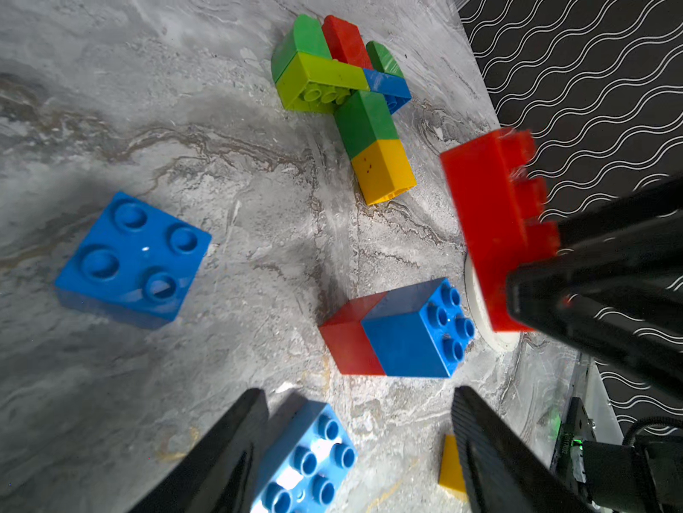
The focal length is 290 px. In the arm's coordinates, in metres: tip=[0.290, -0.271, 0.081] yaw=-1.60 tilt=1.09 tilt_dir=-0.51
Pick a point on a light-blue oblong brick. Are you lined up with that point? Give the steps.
Light-blue oblong brick: pixel (305, 457)
Going straight down, the gripper lands at: (266, 399)
Offset right in the image ≈ 0.012 m
Offset up in the image ≈ -0.022 m
Image right, in the arm's axes = (cos(yaw), sin(yaw)) = (cos(-1.60), sin(-1.60)) = (-0.029, -1.000)
Image up, in the arm's axes = (-sin(yaw), cos(yaw)) = (1.000, -0.029)
Move = offset right · image right + offset up · image up = 0.012 · (-0.029, -1.000) + (-0.022) · (1.000, -0.029) = (-0.022, -0.011) m
New position = tip + move = (0.290, -0.271) + (-0.022, -0.011) = (0.268, -0.282) m
Length of the move = √((-0.022)² + (-0.011)²) = 0.025 m
Lined up (within 0.02 m)? 0.025 ≥ 0.02, so no
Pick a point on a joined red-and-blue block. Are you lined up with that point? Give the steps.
Joined red-and-blue block: pixel (398, 333)
Going straight down, the gripper lands at: (266, 399)
Offset right in the image ≈ 0.034 m
Offset up in the image ≈ 0.026 m
Image right, in the arm's axes = (cos(yaw), sin(yaw)) = (cos(-1.60), sin(-1.60)) = (-0.029, -1.000)
Image up, in the arm's axes = (-sin(yaw), cos(yaw)) = (1.000, -0.029)
Move = offset right · image right + offset up · image up = 0.034 · (-0.029, -1.000) + 0.026 · (1.000, -0.029) = (0.025, -0.035) m
New position = tip + move = (0.290, -0.271) + (0.025, -0.035) = (0.315, -0.306) m
Length of the move = √(0.025² + (-0.035)²) = 0.043 m
Lined up (within 0.02 m)? 0.043 ≥ 0.02, so no
